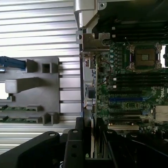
1. From pixel <159, 22>, how far is the motherboard located at <135, 91> (centimetres)? Round it. Return JSON.
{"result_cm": 19}
2. Give me the depth of the motherboard located at <135, 91>. (Unit: centimetres) Round it. Return JSON.
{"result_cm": 39}
3. Estimate how far from the lens pixel <141, 116> is. (Unit: centimetres) Round it. Return JSON.
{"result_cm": 40}
4. Based on this photo, what's the distance between pixel <137, 20> and pixel <13, 20> (centimetres)? Round it. Return JSON.
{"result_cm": 36}
5. Estimate the distance from the camera to pixel <3, 6>. (Unit: centimetres) Round it. Return JSON.
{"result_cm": 41}
